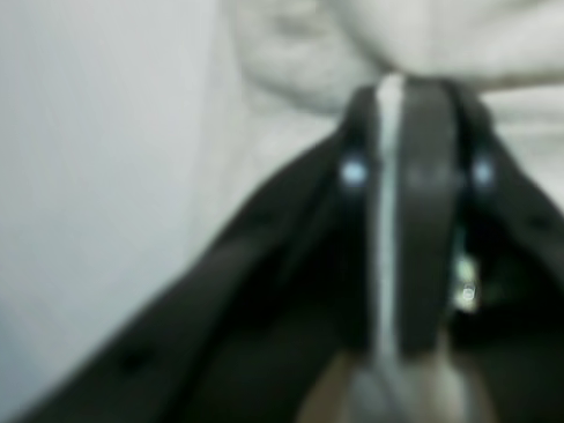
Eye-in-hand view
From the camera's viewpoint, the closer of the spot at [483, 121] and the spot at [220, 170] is the spot at [483, 121].
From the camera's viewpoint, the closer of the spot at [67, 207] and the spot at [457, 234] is the spot at [457, 234].
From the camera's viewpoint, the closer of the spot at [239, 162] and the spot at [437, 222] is the spot at [437, 222].
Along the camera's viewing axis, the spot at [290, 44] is 4.5 inches out.
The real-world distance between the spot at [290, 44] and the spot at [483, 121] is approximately 1.5 inches.
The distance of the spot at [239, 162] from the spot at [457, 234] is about 2.0 inches.
